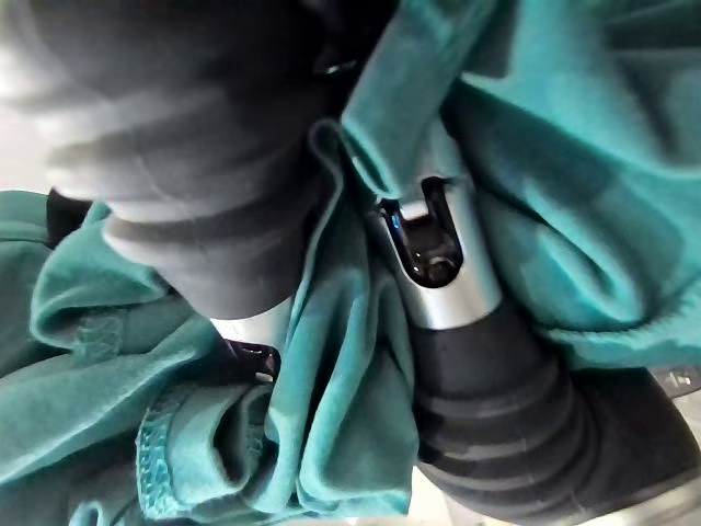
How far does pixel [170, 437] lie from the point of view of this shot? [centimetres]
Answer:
7.5 centimetres
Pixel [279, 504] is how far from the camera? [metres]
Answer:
0.075 metres
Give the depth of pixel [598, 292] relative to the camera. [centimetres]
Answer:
7.2 centimetres
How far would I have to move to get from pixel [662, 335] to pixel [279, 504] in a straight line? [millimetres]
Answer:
93 millimetres
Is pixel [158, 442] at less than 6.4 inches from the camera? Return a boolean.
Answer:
true
